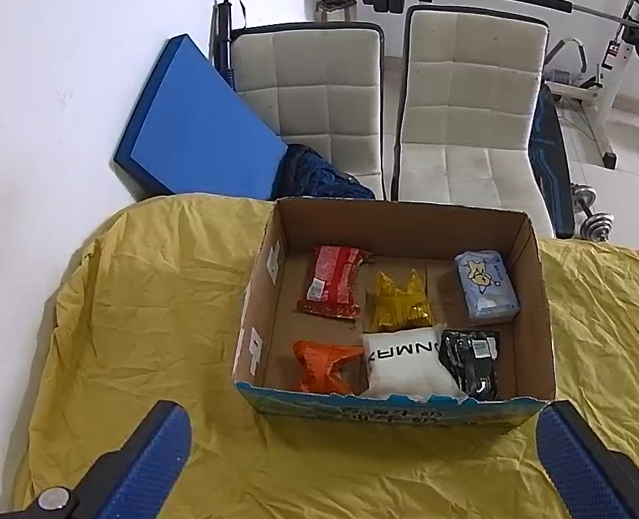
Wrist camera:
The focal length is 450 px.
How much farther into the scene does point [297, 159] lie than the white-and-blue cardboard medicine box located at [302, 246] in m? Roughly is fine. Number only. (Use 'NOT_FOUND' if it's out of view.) NOT_FOUND
Where along the depth axis is the cardboard box located at [395, 416], counting from the camera in m? Roughly is fine. Number only. (Use 'NOT_FOUND' if it's out of view.) 0.45
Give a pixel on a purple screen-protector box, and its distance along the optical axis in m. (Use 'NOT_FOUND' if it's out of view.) NOT_FOUND
what is distance of point [299, 302] to the camera
Measure in m. Roughly is fine. Number only. 0.58
